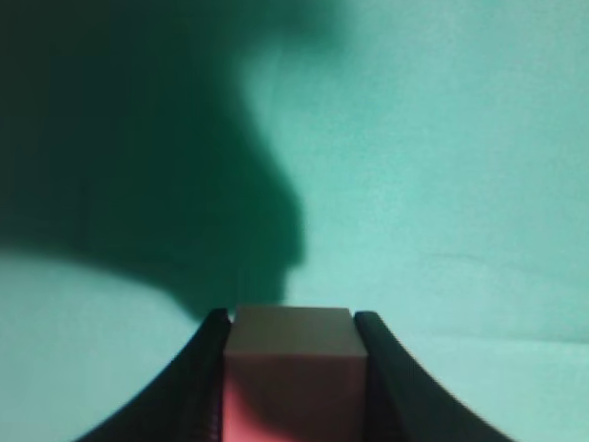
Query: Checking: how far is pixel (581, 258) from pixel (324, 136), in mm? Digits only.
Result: 111
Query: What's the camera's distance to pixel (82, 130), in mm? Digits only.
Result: 126
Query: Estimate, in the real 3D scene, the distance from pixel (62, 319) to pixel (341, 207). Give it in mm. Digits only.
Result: 88
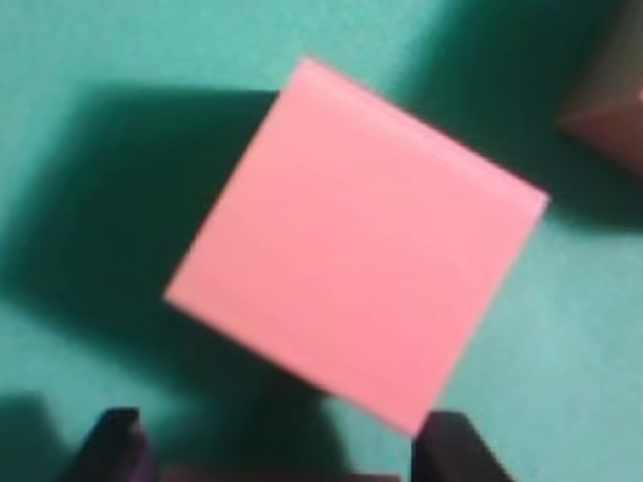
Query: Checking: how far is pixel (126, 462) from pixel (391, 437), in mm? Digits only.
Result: 44
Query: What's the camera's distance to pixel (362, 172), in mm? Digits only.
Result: 108
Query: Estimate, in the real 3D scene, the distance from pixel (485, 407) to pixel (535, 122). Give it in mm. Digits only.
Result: 40
